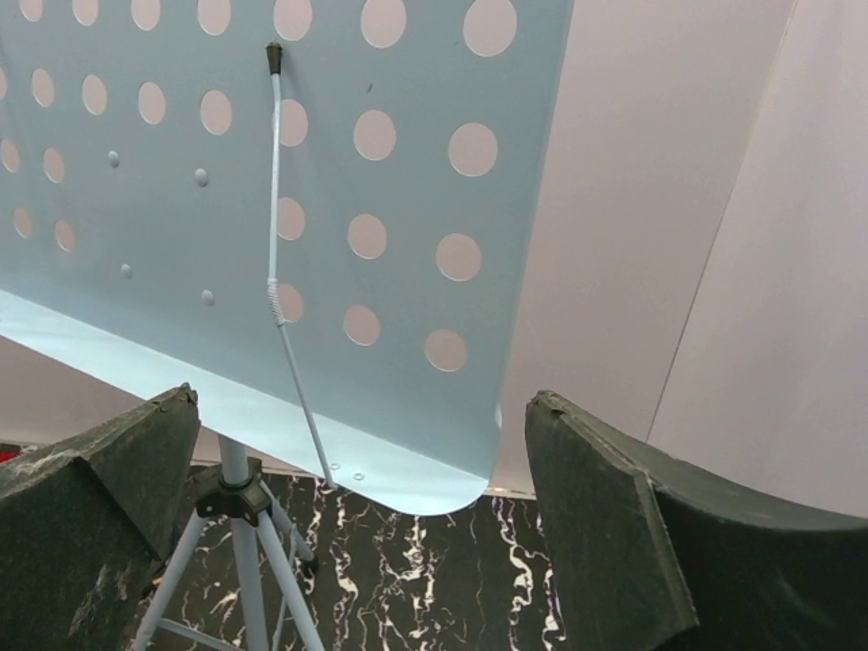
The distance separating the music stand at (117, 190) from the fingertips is twenty-four centimetres.
